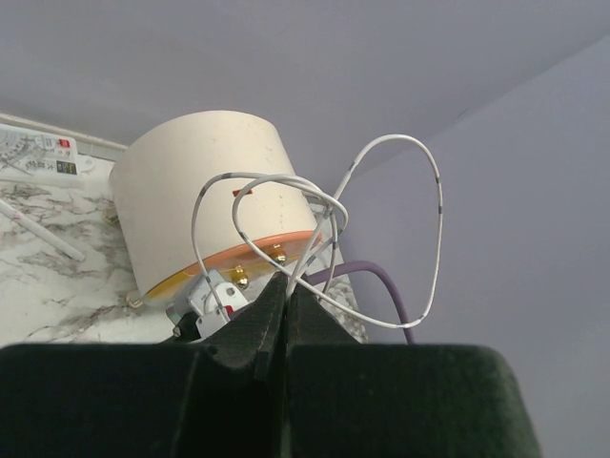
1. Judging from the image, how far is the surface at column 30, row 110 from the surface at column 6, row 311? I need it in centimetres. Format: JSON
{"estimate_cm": 26.8}
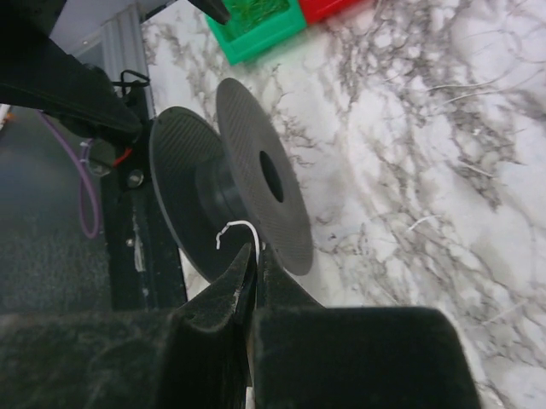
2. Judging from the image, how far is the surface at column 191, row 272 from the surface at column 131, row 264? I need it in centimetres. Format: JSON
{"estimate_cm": 10.6}
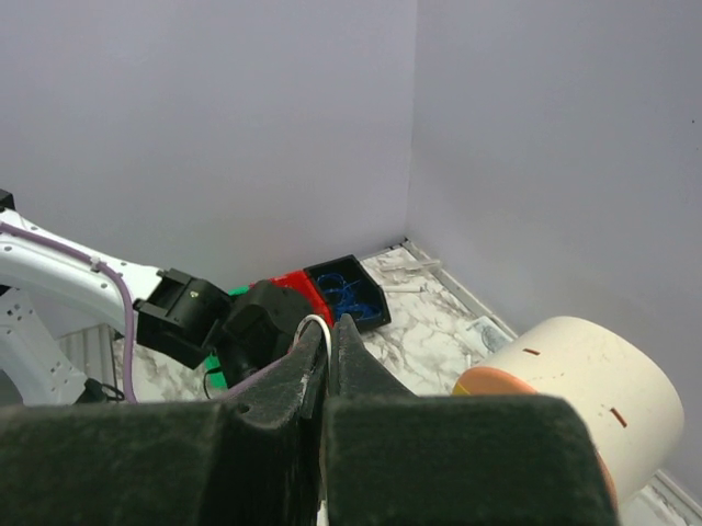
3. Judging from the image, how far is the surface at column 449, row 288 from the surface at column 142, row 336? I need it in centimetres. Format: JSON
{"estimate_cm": 72.5}
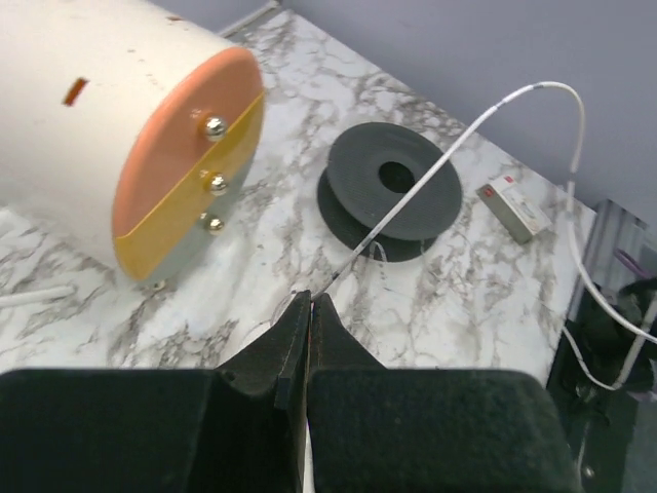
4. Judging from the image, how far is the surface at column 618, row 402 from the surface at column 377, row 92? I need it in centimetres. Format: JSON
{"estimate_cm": 61.8}
